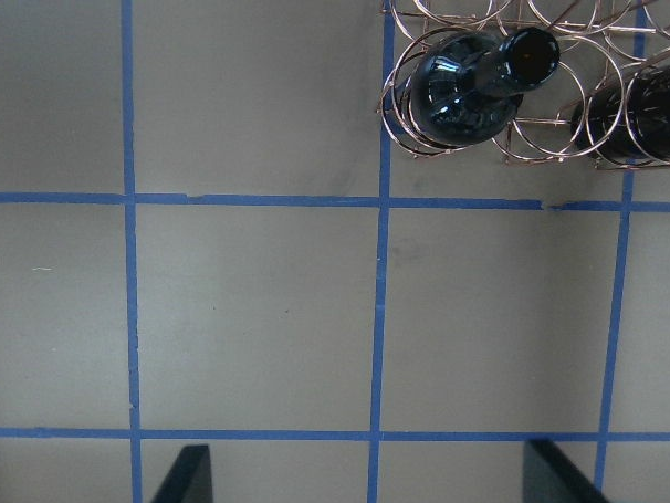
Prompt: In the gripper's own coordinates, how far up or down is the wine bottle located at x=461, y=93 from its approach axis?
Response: Up: 14.6 cm.

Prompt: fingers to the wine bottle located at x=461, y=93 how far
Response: Approximately 22.4 cm.

